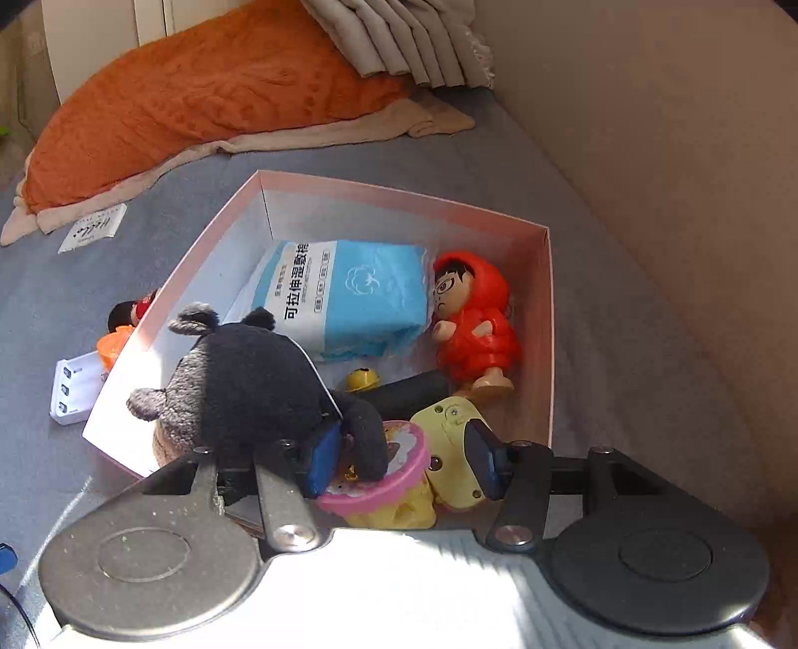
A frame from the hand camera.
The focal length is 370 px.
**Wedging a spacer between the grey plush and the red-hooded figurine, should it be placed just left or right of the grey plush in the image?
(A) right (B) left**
A

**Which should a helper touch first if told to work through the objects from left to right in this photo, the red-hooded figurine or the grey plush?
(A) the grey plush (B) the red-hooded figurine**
A

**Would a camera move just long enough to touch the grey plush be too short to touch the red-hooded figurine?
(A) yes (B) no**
A

